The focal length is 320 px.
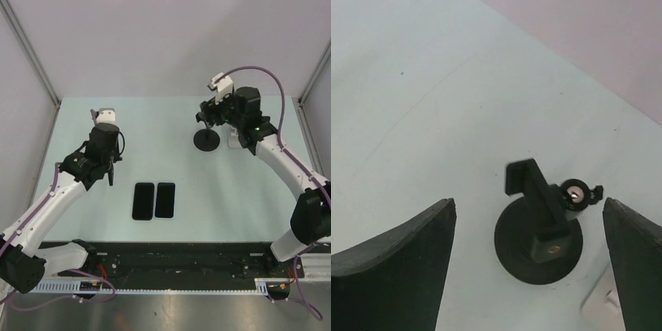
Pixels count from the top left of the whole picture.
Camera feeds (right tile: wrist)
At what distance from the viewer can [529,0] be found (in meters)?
0.479

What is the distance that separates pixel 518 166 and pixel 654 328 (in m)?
0.168

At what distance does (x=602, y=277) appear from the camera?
1.252 feet

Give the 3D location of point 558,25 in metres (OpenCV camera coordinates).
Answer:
(0.094, -0.213, 0.474)

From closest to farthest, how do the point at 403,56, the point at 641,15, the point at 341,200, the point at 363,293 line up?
the point at 363,293 → the point at 641,15 → the point at 341,200 → the point at 403,56

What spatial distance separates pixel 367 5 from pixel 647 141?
0.501 metres

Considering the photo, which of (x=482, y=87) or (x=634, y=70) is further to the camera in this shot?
(x=482, y=87)

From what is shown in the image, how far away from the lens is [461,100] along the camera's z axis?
1.573ft

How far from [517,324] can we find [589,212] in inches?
6.60

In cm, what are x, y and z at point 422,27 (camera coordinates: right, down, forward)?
(-11.8, -22.4, 53.1)

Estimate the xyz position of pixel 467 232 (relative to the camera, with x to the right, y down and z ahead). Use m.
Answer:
(-0.035, 0.084, 0.402)

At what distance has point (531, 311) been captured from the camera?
369 mm

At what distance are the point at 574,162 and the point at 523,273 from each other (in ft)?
0.559

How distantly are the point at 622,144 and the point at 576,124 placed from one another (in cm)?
7.5

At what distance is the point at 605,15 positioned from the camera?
40.7 centimetres

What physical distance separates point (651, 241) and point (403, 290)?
72mm

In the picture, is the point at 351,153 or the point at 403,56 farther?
the point at 403,56

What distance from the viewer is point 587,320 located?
0.363 meters

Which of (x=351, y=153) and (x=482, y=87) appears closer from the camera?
(x=351, y=153)

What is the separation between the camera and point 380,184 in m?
0.423

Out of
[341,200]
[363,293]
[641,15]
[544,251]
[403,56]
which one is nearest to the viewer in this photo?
[363,293]

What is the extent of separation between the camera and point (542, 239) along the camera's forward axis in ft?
0.677

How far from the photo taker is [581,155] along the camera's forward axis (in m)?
0.453
